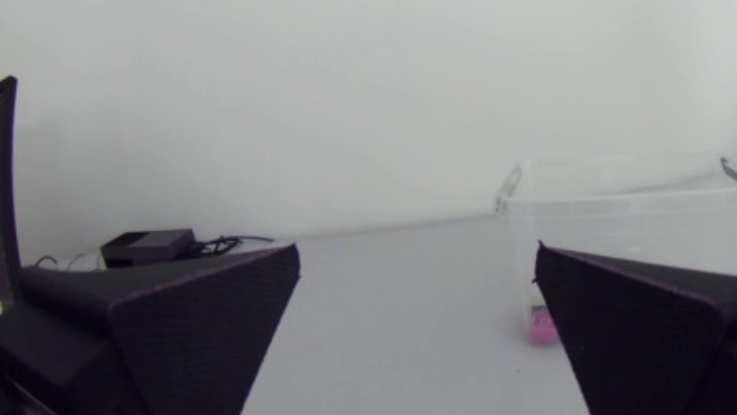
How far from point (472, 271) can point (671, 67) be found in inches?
27.34

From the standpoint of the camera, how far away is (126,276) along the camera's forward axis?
0.059 meters

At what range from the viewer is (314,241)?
2.641ft

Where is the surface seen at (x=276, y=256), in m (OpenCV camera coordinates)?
(-0.023, 0.013, 0.092)

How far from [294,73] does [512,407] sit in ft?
2.285

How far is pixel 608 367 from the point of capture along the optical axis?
62 millimetres

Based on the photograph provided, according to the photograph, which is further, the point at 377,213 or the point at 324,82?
the point at 377,213

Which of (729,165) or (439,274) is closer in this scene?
(729,165)

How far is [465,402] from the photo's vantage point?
315 mm

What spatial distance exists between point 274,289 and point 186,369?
0.033m

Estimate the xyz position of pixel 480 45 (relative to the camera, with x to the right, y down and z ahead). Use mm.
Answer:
(221, -322, 677)

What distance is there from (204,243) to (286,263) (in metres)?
0.805

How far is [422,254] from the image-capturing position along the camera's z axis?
66.0cm

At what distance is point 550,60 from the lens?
0.669 meters

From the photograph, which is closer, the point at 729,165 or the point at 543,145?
the point at 729,165

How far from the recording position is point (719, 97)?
2.059 feet

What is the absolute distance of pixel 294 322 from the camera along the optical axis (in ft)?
1.662

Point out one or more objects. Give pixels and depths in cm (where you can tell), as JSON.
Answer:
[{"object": "flat black box", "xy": [146, 248], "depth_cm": 73.0}, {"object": "clear plastic container", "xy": [631, 195]}, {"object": "white table", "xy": [400, 344], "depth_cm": 42.6}, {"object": "small pink brick", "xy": [540, 322], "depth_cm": 35.9}]
